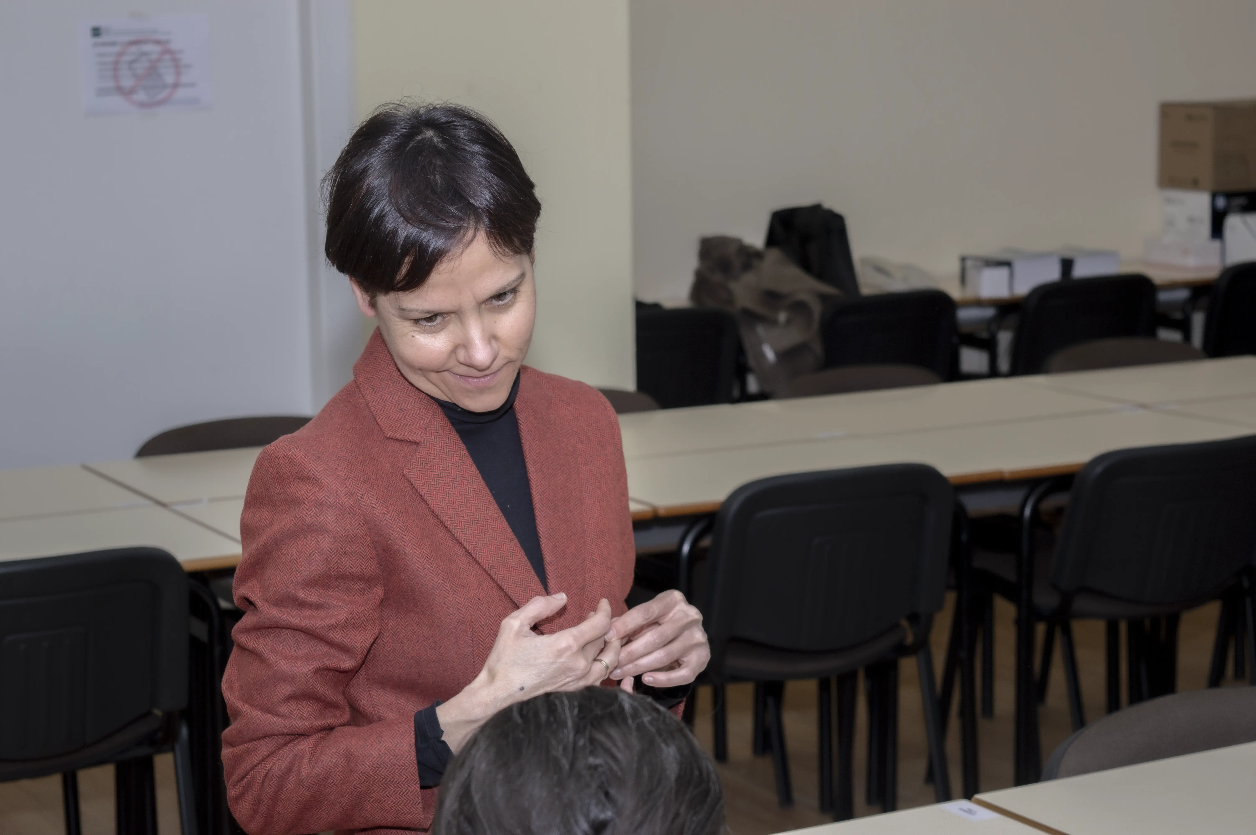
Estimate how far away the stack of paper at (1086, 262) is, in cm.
636.7
